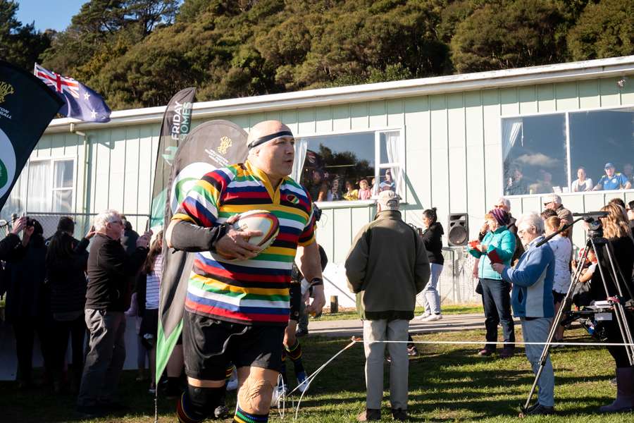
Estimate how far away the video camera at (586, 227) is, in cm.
555.1
